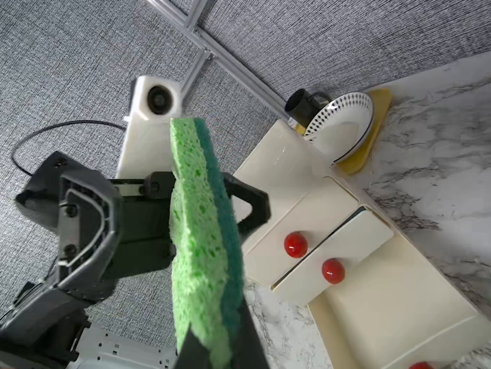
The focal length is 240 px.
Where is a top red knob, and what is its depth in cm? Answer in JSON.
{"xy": [293, 243], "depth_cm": 31.5}
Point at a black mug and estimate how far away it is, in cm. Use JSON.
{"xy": [303, 106], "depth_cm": 69.6}
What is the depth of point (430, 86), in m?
0.493
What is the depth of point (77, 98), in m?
0.724
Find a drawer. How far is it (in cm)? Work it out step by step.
Pixel: (327, 205)
Edge pixels: (251, 278), (343, 189)
Size in the image = sqrt((343 - 251)^2 + (278 - 189)^2) = 128 px
Real size ≈ 17.3 cm
Depth = focal length * real size / size in the image = 240 * 17.3 / 128 = 32.4 cm
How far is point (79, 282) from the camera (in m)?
0.143
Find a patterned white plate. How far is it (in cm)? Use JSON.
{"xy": [351, 108], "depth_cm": 61.6}
